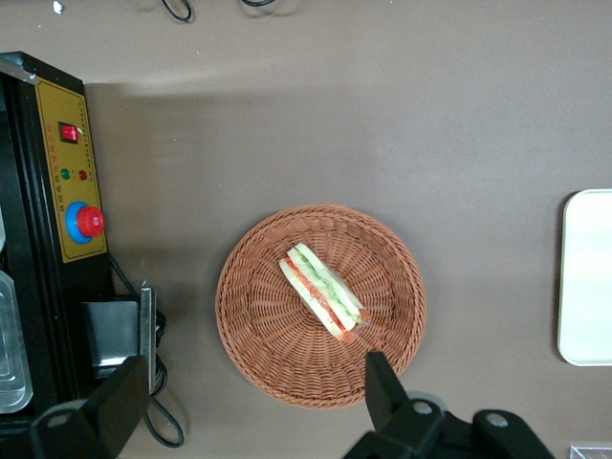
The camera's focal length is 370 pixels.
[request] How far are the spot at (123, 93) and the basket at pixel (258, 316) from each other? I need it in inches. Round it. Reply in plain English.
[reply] The vector from the spot at (123, 93) to the basket at pixel (258, 316) has a length of 15in.
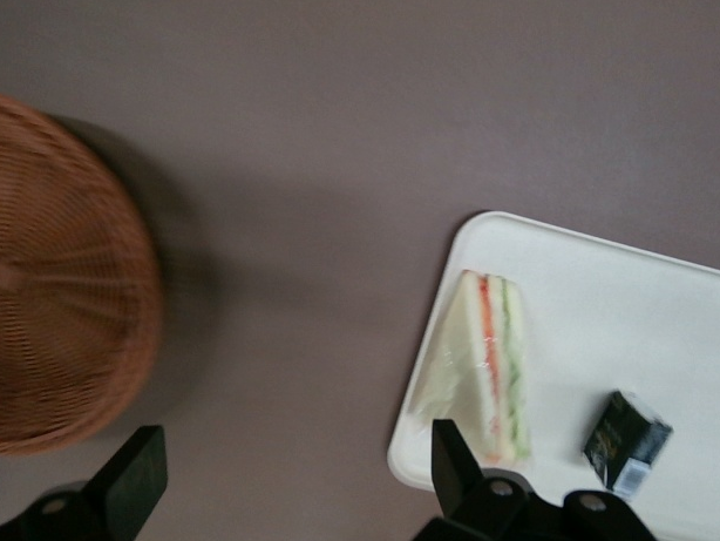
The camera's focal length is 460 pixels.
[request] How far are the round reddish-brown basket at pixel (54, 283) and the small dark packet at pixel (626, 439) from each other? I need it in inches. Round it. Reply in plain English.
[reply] The vector from the round reddish-brown basket at pixel (54, 283) to the small dark packet at pixel (626, 439) has a length of 20in.
